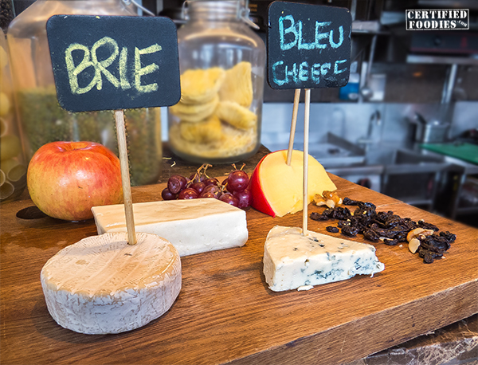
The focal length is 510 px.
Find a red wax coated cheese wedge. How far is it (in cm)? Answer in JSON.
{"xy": [286, 182], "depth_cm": 48.1}
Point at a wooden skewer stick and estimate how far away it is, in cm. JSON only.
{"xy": [305, 160], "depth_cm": 40.4}
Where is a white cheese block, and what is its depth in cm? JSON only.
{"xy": [181, 223], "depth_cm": 39.3}
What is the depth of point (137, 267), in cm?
33.6
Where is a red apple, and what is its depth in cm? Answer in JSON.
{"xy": [73, 179], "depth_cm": 42.7}
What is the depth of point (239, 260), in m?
0.396
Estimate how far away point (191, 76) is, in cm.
56.4
